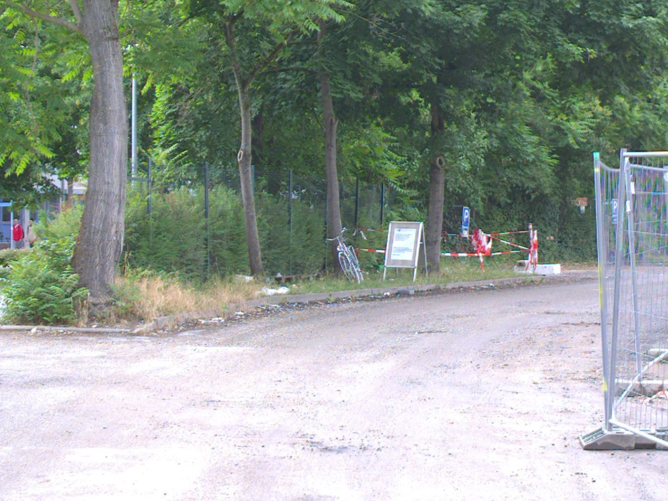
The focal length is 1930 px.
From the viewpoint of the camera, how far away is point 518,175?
174 feet

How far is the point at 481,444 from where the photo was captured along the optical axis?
515 inches

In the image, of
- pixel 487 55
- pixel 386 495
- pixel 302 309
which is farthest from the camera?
pixel 487 55

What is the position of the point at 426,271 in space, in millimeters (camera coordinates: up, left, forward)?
(-384, -1740, 36323)

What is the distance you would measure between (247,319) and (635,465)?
517 inches

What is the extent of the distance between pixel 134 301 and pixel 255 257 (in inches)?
312

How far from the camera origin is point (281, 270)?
1186 inches

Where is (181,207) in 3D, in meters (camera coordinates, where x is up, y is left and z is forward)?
(0.62, 2.23, 28.19)

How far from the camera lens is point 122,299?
23876mm

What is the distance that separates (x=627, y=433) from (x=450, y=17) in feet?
69.5

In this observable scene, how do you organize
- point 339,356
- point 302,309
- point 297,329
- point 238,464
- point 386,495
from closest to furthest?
point 386,495 < point 238,464 < point 339,356 < point 297,329 < point 302,309

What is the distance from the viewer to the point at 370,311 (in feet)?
88.0

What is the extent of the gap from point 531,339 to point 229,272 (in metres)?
7.85

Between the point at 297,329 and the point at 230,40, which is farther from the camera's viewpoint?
the point at 230,40

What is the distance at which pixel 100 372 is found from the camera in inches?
703

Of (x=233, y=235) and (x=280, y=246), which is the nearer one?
(x=233, y=235)

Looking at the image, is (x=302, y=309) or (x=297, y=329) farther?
(x=302, y=309)

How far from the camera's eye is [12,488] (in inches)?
419

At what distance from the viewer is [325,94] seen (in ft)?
131

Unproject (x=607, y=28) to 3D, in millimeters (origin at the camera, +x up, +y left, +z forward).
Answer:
(4176, -5187, 36536)

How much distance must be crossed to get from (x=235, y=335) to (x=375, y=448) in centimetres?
989

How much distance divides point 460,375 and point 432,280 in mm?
15808

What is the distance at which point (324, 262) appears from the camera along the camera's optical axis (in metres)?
36.5
